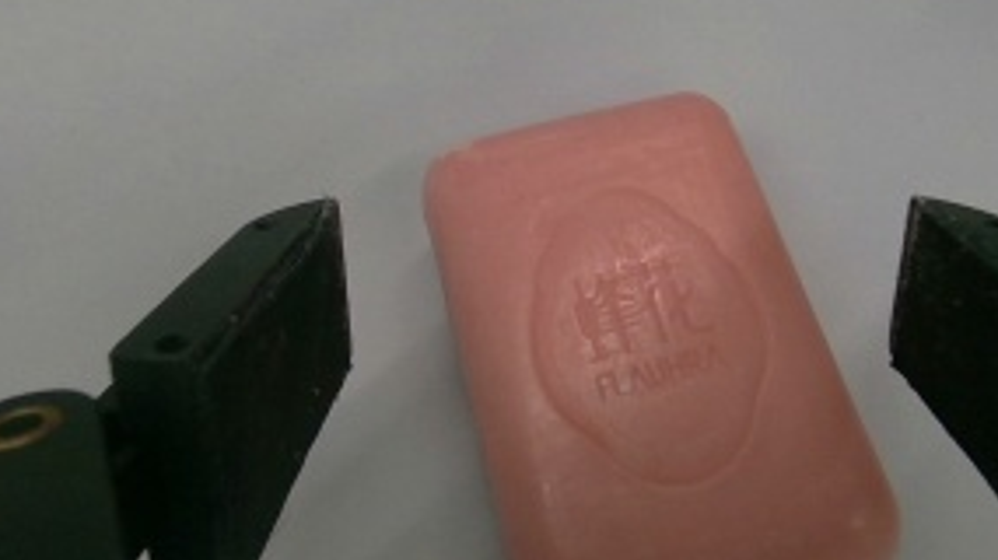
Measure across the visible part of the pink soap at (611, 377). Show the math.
Actual span ≈ 5.0 cm
Endpoints: (477, 410), (817, 327)
Apparent span = sqrt((817 - 477)^2 + (410 - 327)^2) = 350 px
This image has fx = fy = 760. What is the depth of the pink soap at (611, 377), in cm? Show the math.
Distance = focal length * actual span / apparent span = 760 * 5.0 / 350 = 10.9 cm
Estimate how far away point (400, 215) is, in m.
0.146
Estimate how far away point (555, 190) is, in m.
0.117
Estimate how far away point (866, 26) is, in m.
0.166
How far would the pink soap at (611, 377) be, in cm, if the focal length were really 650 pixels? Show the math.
Distance = focal length * actual span / apparent span = 650 * 5.0 / 350 = 9.3 cm
